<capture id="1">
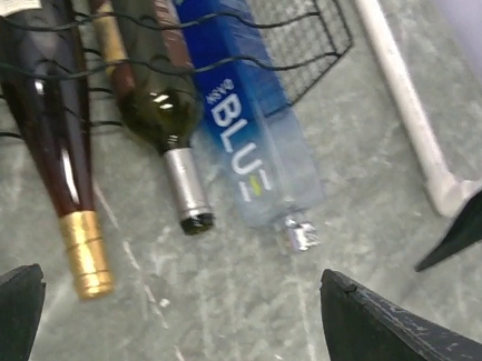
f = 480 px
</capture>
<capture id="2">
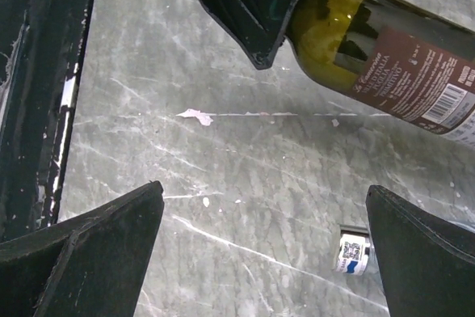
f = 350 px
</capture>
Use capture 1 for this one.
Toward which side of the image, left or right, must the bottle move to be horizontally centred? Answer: right
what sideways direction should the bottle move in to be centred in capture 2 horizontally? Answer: left
